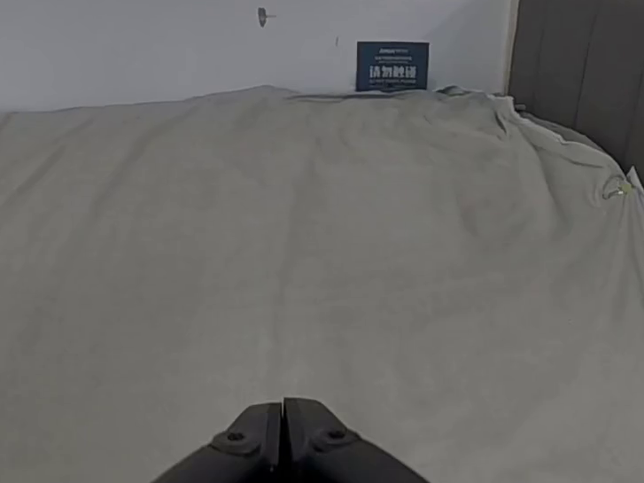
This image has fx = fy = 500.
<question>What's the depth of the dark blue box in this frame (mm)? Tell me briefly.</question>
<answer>Looks like 1178 mm.</answer>
